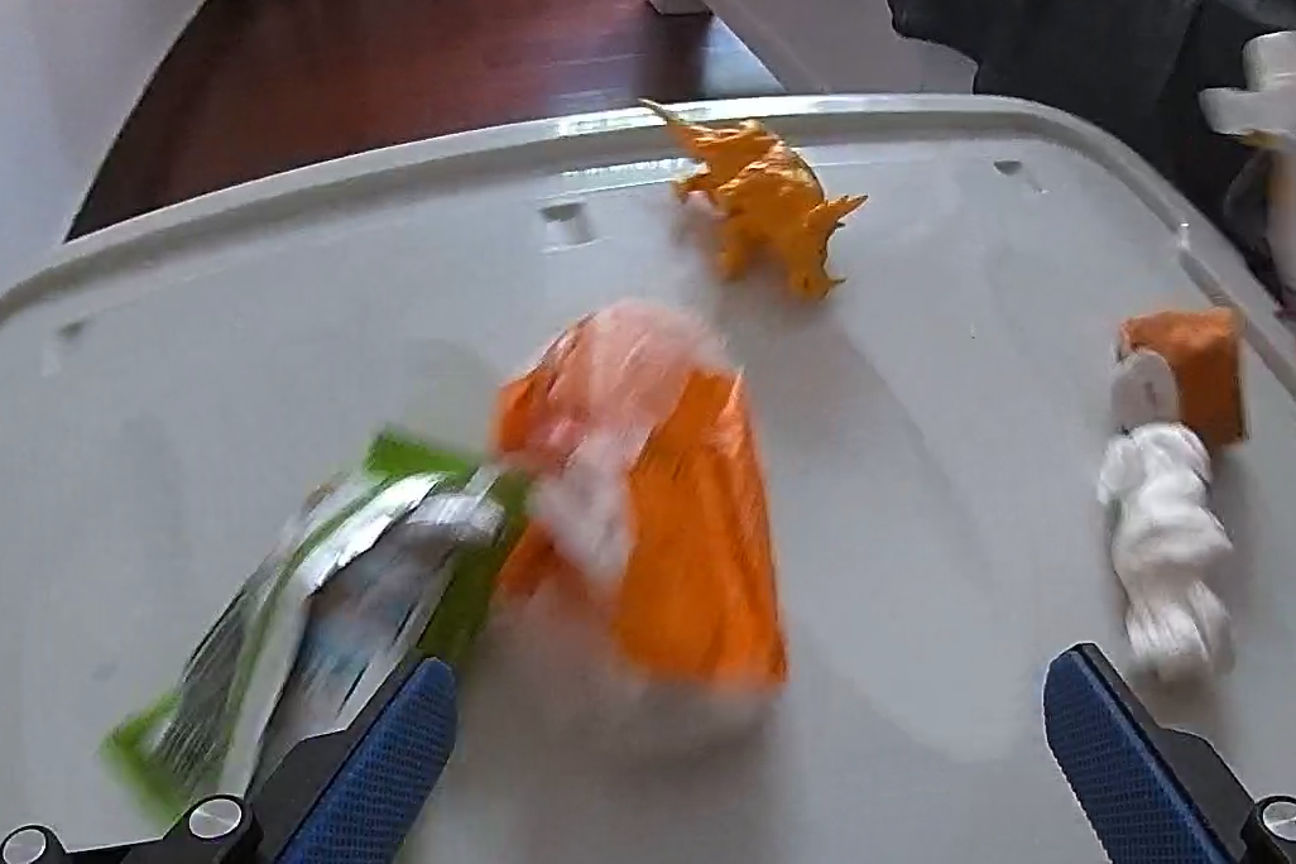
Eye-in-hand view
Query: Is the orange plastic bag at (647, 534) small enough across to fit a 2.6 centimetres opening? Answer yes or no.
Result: no
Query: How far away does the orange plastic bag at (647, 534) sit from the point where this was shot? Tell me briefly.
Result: The orange plastic bag at (647, 534) is at a depth of 16.1 centimetres.
